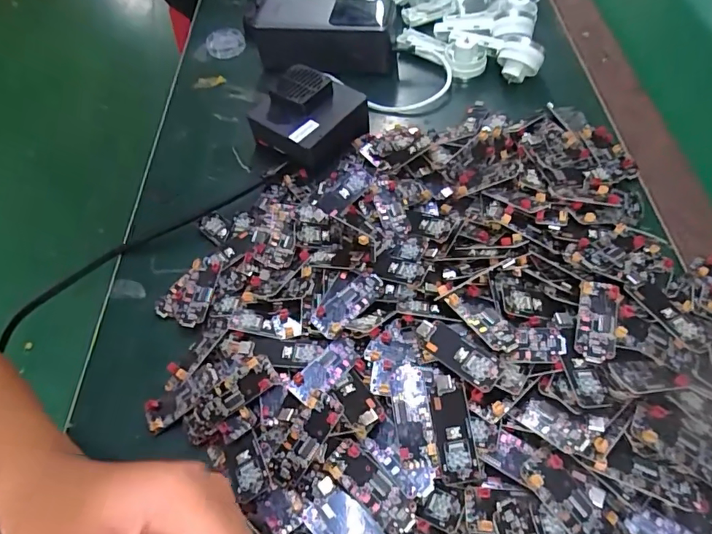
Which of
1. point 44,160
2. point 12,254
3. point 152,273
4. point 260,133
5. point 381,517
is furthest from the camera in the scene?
point 44,160

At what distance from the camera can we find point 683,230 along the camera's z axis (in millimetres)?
353

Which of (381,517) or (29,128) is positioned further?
(29,128)

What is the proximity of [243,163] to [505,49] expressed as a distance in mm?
254

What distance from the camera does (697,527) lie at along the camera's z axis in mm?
228

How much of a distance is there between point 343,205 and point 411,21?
10.94 inches

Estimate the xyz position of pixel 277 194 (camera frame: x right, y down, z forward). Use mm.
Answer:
(-62, -57, 381)

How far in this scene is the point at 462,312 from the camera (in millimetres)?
273

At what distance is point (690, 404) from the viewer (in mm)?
240

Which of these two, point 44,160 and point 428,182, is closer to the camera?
point 428,182

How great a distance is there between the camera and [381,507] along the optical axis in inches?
9.48

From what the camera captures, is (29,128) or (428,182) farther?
(29,128)

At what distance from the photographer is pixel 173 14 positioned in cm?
117.3

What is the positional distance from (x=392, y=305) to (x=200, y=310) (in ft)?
0.42

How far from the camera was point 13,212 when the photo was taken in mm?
1695

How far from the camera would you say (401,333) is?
285 millimetres

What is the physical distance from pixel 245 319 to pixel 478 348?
140 millimetres

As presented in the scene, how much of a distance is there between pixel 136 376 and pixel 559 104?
15.82 inches

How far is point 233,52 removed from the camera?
0.50m

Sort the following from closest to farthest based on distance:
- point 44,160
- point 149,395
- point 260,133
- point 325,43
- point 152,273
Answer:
point 149,395 → point 152,273 → point 260,133 → point 325,43 → point 44,160

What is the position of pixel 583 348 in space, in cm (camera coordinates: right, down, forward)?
(11.9, 4.2, 24.6)

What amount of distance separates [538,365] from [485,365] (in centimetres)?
2.8

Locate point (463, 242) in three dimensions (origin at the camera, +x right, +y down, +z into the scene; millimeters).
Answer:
(75, -17, 329)
